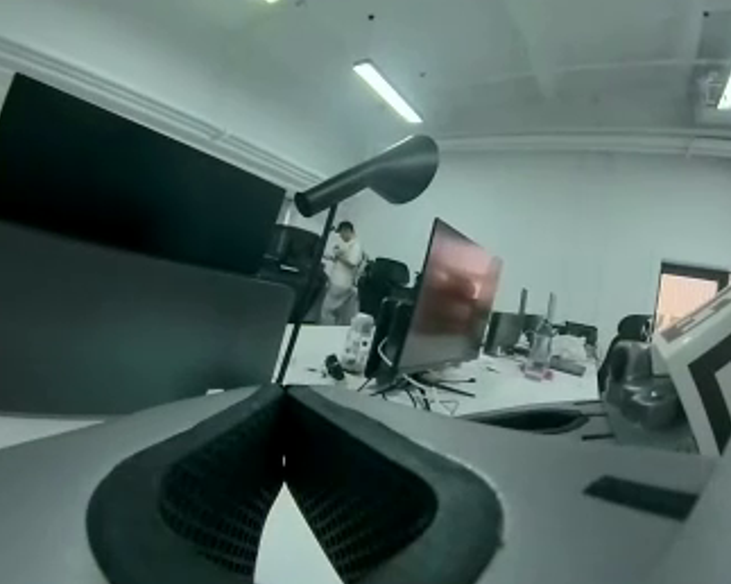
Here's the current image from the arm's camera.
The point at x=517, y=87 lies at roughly 354.4 cm from the camera.
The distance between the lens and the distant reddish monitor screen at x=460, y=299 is 99.6 cm.
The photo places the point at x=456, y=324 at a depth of 101.3 cm.
